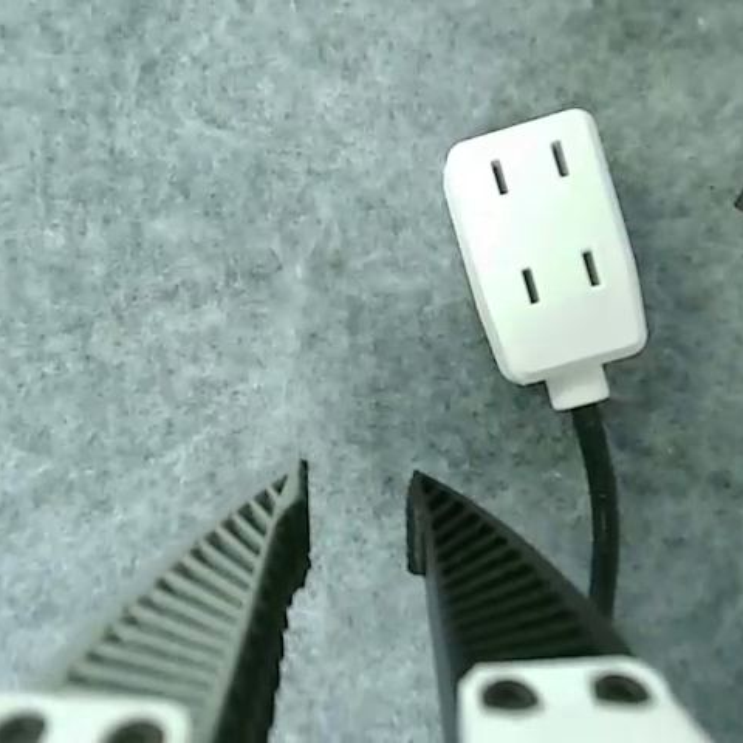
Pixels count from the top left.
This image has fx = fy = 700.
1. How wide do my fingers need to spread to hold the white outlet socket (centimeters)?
2.8 cm.
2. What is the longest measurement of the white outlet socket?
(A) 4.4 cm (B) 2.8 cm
A
